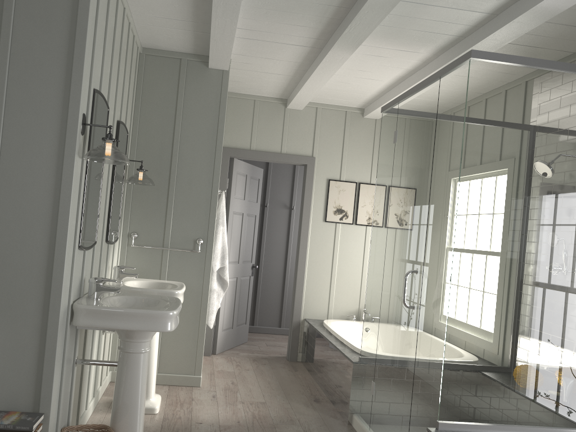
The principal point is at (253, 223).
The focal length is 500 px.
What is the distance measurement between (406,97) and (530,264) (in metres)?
1.32

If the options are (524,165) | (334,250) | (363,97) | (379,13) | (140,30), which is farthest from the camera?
(334,250)

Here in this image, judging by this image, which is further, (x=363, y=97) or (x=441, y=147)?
(x=363, y=97)

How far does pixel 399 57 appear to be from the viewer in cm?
382

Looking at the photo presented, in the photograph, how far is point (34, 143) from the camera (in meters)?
2.36

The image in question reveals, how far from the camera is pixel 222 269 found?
14.4ft

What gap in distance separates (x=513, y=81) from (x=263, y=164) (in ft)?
13.9

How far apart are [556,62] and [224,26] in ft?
6.40

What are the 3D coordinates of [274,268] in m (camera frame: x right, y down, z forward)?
(0.29, 0.59, 6.62)

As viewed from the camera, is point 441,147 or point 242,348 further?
point 242,348

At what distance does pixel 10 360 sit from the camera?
2342 mm

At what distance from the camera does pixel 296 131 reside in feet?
17.5

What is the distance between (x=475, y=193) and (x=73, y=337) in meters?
2.25

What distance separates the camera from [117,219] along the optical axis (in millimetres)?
3711

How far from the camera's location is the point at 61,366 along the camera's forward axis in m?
2.51

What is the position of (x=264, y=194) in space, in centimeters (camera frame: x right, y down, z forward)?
(15, -39, 661)

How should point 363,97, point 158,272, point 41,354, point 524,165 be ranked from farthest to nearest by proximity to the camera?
point 363,97, point 158,272, point 524,165, point 41,354

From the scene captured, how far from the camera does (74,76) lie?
2.36 metres

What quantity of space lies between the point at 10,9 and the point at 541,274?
9.52 ft

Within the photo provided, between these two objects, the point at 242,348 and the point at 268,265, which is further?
the point at 268,265

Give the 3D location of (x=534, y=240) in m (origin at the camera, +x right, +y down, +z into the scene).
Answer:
(1.43, 0.08, 2.53)

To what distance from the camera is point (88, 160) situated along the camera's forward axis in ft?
8.31

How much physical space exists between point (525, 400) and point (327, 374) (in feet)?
6.47
